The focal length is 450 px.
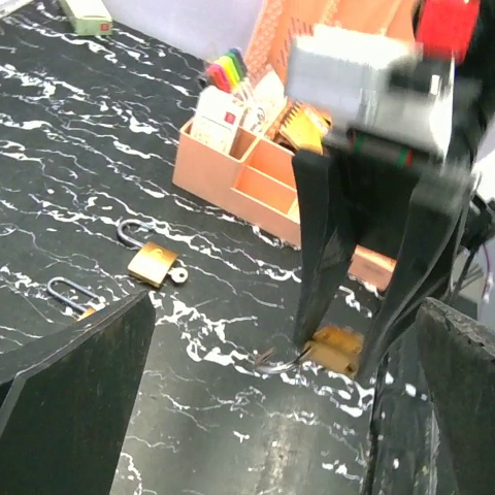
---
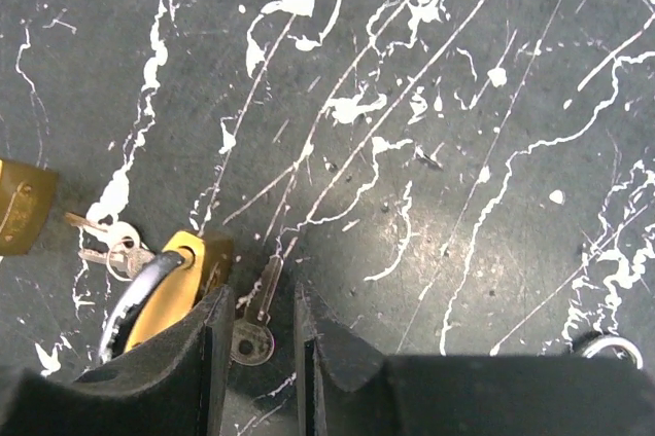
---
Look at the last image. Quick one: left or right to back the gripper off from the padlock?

right

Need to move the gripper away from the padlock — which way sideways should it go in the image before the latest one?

right

